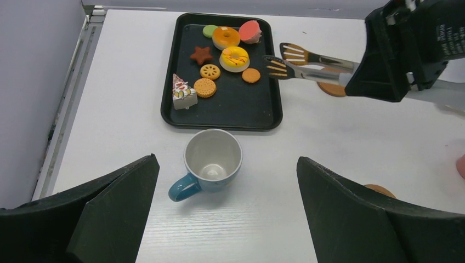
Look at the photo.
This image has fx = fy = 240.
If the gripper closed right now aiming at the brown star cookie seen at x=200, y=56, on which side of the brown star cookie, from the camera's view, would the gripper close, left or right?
right
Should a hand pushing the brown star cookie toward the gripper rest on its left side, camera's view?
yes
